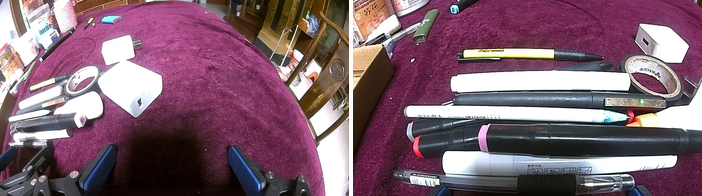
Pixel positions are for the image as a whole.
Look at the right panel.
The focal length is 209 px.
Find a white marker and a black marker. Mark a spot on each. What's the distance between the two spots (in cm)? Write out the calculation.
White marker: pixel (558, 163), depth ≈ 10.7 cm
Black marker: pixel (575, 139), depth ≈ 10.0 cm
Gap across the image ≈ 1.5 cm
Depth gap = 10.7 − 10.0 = 0.7 cm
Total distance = √(gap across the image² + depth gap²) = √(1.5² + 0.7²) = 1.7 cm
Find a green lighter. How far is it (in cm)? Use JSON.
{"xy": [426, 25], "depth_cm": 22.3}
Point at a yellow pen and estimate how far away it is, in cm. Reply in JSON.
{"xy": [527, 54], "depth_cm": 18.1}
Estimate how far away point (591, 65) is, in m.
0.163
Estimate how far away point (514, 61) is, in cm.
18.3
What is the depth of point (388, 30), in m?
0.225
